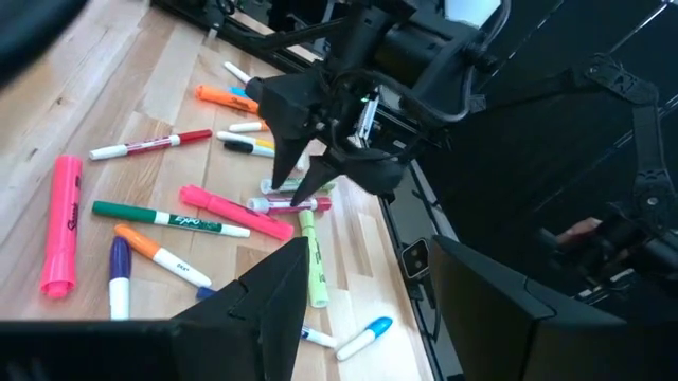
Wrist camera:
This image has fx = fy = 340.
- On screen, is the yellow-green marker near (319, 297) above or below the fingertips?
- below
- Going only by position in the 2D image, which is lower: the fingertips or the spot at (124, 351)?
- the spot at (124, 351)
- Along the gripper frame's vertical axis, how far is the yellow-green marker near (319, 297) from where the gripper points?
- down: 0.159 m
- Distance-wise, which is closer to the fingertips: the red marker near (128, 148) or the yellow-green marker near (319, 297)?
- the yellow-green marker
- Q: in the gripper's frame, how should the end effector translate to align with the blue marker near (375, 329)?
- right: 0.025 m, then down: 0.203 m
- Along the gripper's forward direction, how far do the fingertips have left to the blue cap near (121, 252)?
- roughly 0.135 m
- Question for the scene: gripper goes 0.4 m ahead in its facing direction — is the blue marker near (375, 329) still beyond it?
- no
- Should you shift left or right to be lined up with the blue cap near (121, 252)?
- left
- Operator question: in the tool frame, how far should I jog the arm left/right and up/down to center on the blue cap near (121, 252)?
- left: 0.181 m, then down: 0.077 m
